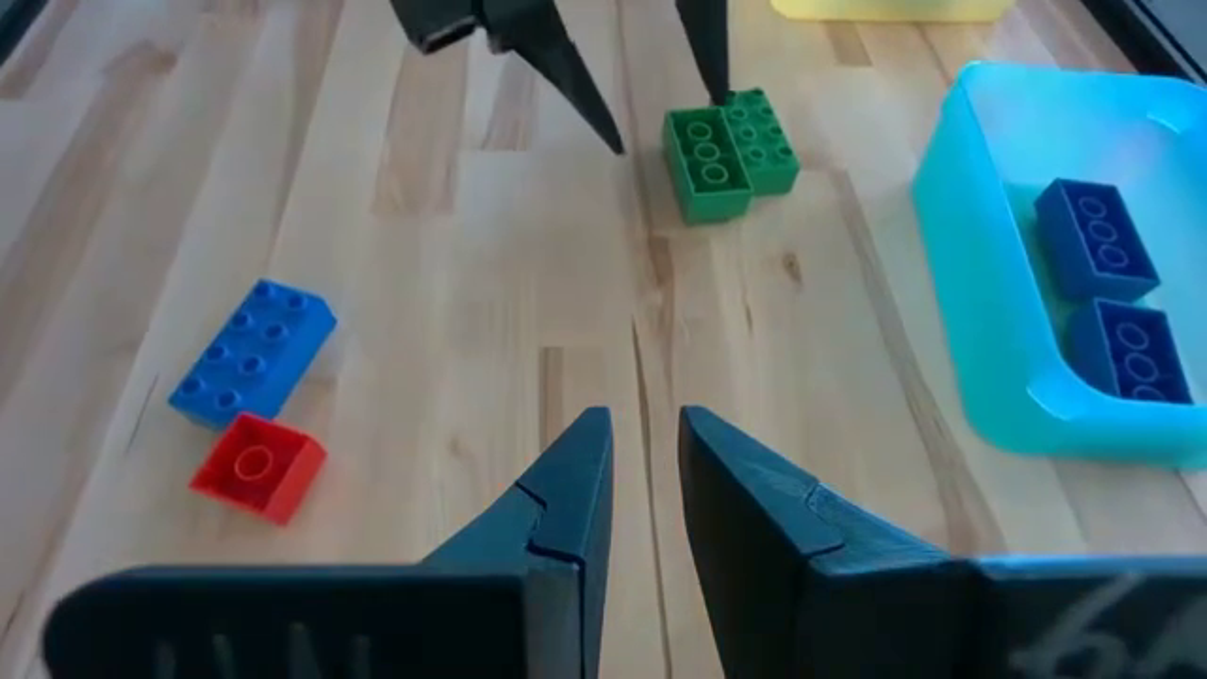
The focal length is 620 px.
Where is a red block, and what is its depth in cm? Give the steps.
Position in the image: (257, 472)
Opposite edges: (213, 447), (307, 485)
Size in pixels = √((307 − 213)² + (485 − 447)²) = 101 px
Real size ≈ 3.6 cm
Depth = focal length × real size ÷ size in pixels = 620 × 3.6 ÷ 101 = 22.1 cm
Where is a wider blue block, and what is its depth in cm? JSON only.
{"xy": [1121, 338], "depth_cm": 26.8}
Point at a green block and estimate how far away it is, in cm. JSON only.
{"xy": [710, 178], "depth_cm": 31.8}
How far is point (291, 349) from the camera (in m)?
0.253
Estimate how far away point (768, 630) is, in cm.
6.9
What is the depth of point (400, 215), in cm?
31.6
